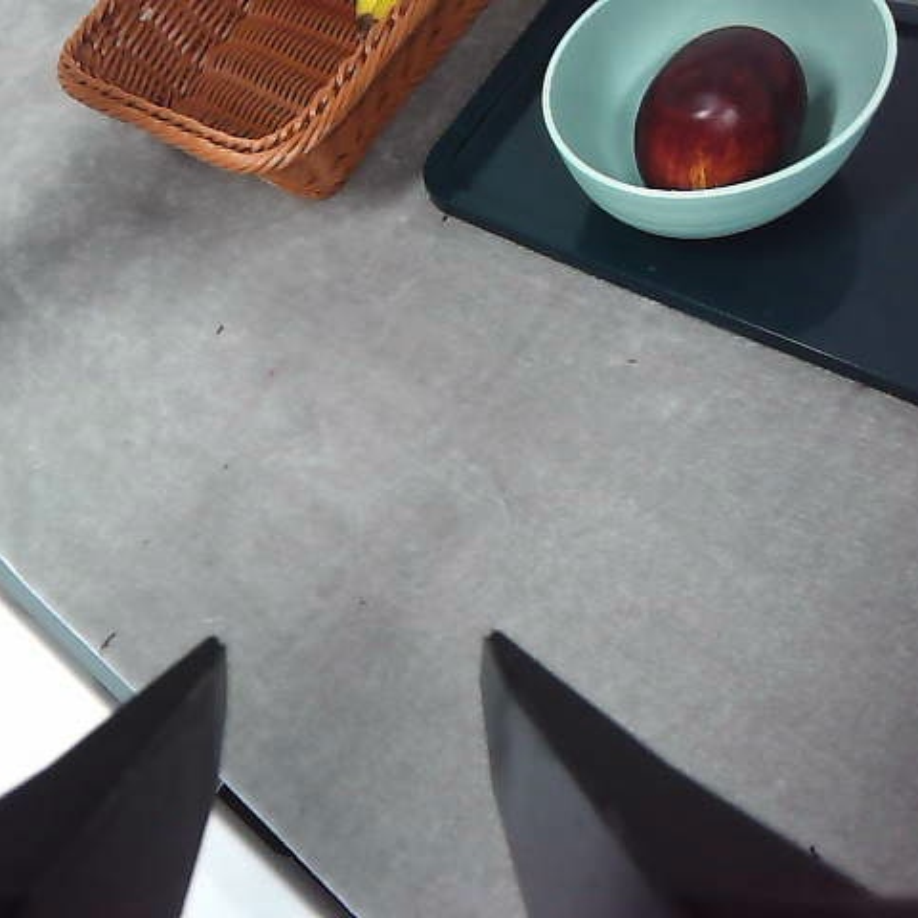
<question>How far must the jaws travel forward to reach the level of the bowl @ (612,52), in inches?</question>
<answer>11.4 in</answer>
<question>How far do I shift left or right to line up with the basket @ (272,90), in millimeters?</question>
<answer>Left: 42 mm</answer>
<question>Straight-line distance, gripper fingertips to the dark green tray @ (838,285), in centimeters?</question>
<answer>28.4 cm</answer>
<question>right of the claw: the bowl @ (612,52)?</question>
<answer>Yep</answer>
